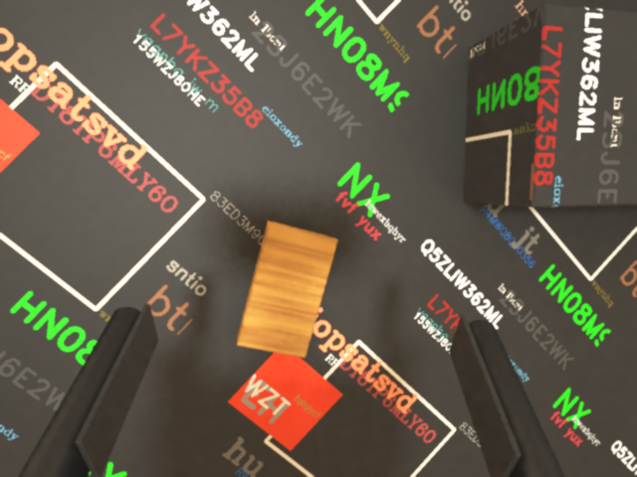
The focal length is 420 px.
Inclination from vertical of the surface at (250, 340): 90°
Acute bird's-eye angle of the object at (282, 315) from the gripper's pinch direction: 77°
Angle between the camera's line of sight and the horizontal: 76°
